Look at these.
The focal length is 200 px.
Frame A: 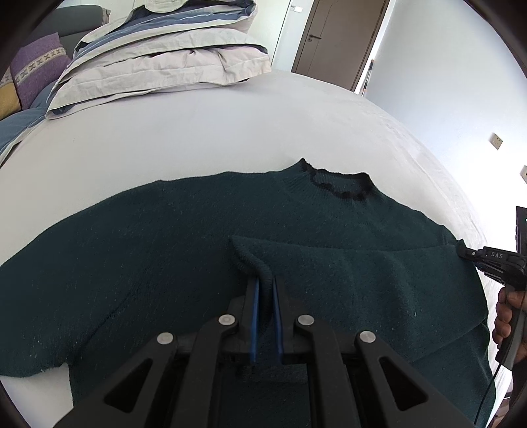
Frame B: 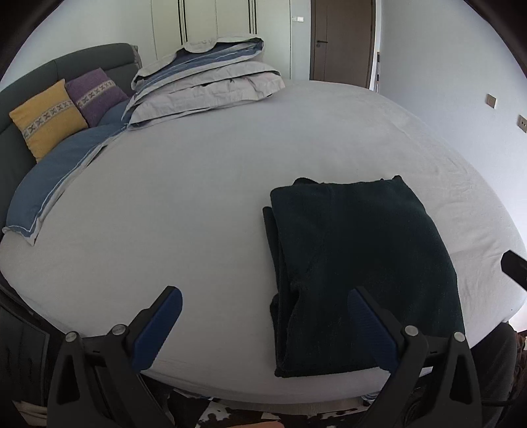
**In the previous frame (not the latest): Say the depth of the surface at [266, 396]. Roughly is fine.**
9 cm

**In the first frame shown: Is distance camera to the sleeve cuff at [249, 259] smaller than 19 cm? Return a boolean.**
True

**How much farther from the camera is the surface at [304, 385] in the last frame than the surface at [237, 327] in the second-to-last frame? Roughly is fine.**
7 cm

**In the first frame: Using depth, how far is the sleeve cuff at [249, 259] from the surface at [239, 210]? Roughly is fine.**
5 cm

